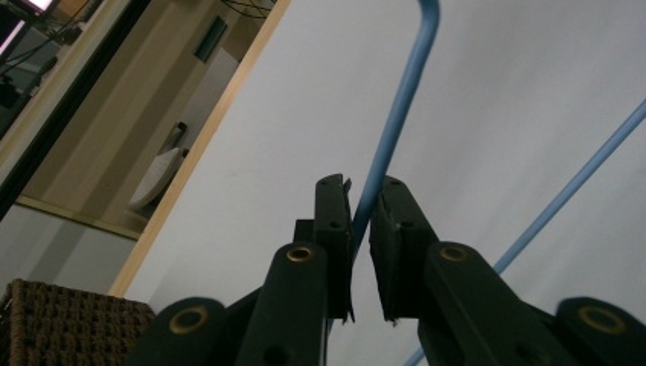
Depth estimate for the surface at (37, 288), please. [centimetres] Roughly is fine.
28
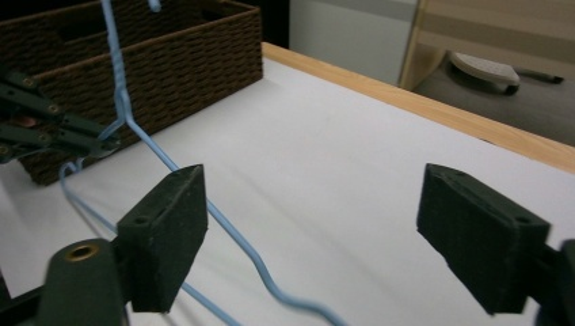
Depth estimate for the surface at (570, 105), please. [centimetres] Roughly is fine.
147
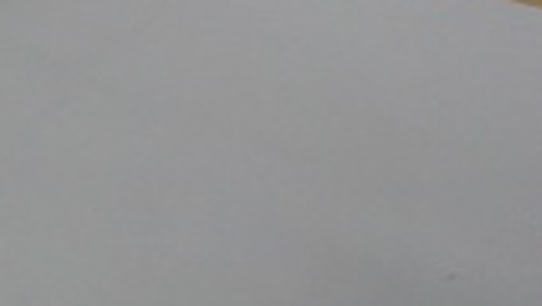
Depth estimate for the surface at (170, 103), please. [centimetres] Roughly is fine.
36
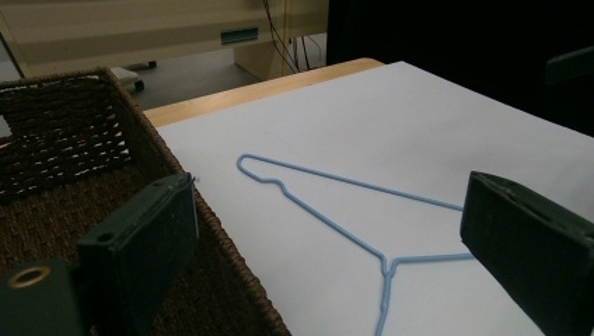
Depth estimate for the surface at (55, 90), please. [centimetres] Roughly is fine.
29
